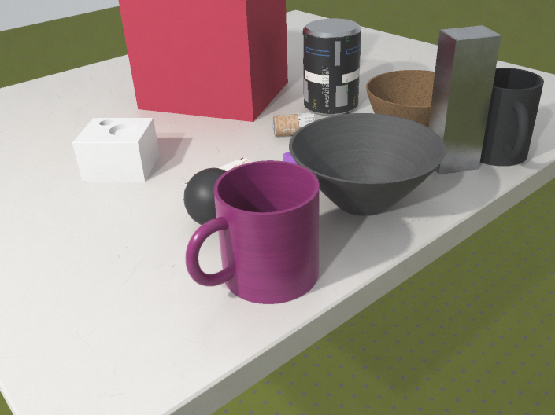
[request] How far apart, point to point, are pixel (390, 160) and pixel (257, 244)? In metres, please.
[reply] 0.228
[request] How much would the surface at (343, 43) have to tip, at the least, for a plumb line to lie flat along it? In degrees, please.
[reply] 0
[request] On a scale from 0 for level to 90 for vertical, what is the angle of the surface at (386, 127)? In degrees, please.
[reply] 58
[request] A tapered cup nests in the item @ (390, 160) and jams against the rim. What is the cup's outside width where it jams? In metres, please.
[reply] 0.142
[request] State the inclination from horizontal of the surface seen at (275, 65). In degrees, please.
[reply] 90
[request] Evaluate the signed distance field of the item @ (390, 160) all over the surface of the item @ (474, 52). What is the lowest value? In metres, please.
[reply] 0.025
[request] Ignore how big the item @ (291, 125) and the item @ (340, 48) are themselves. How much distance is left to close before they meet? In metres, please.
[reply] 0.037
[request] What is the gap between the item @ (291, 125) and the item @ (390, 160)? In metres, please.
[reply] 0.094
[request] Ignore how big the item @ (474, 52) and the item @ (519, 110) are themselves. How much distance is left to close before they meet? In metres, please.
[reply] 0.005
